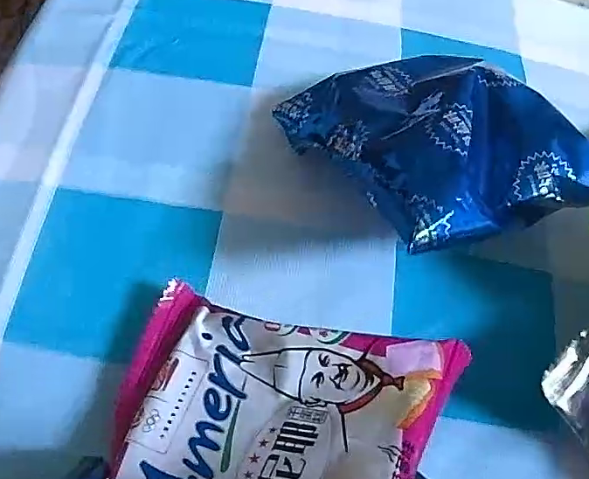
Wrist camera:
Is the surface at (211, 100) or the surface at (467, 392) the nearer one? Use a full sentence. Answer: Depth-wise, of the surface at (211, 100) and the surface at (467, 392), the nearer is the surface at (467, 392).
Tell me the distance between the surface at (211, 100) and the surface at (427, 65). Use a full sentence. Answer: The Euclidean distance from the surface at (211, 100) to the surface at (427, 65) measures 3.0 in.
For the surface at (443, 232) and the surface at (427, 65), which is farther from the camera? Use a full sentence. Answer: Given the surface at (443, 232) and the surface at (427, 65), the farther one from the lens is the surface at (427, 65).
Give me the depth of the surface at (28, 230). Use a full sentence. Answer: The surface at (28, 230) appears at a camera distance of 7.4 in.
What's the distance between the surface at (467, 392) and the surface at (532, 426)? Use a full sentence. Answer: Measured in 3D, the distance from the surface at (467, 392) to the surface at (532, 426) is 0.9 in.
